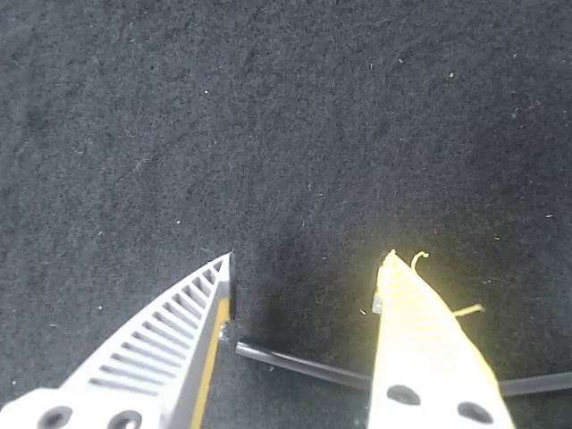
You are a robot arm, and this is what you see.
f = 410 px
the spot at (43, 269) observed depth	14.9 centimetres
depth of the spot at (353, 43)	15.8 centimetres
range to the spot at (83, 263)	14.8 centimetres
distance between the spot at (353, 43) and the spot at (84, 61)	10.8 centimetres
closer one (the spot at (460, 179), the spot at (84, 61))	The spot at (460, 179)
distance camera to the spot at (246, 152)	15.2 centimetres
